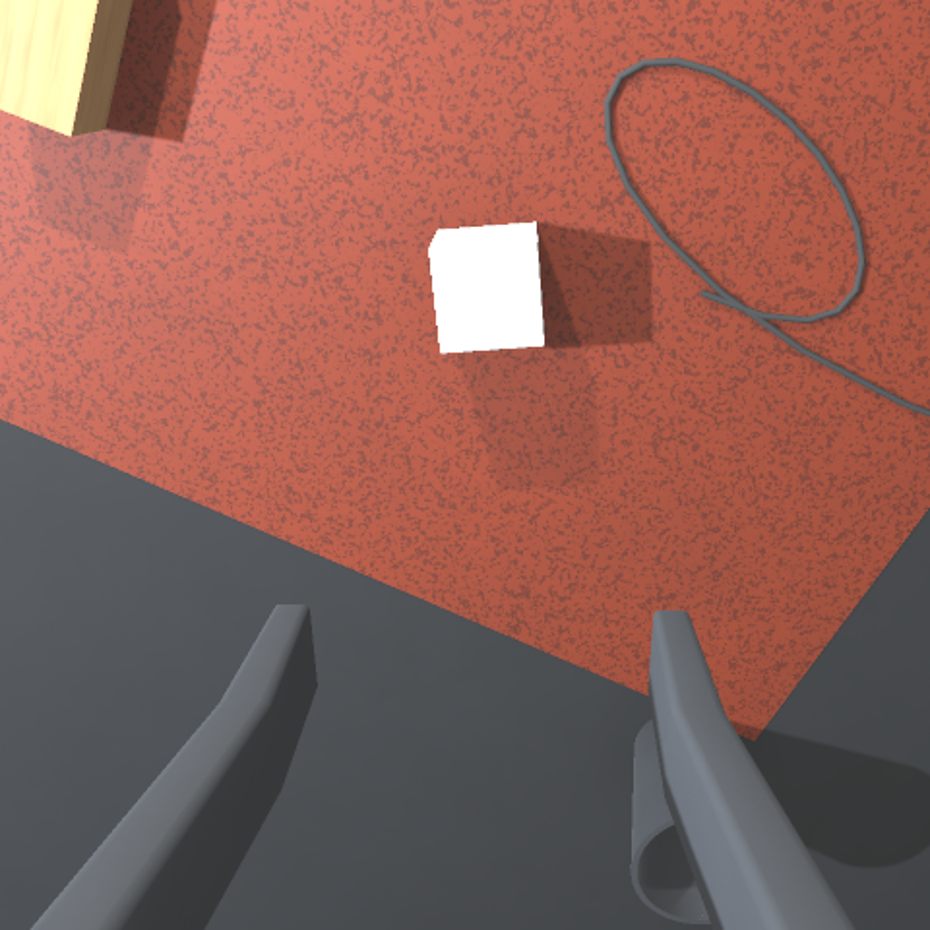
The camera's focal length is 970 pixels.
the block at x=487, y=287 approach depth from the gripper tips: 25.3 cm
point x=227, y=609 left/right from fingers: 15.8 cm to the left
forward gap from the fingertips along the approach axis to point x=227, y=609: 29.3 cm
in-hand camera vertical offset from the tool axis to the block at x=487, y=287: 0.4 cm up
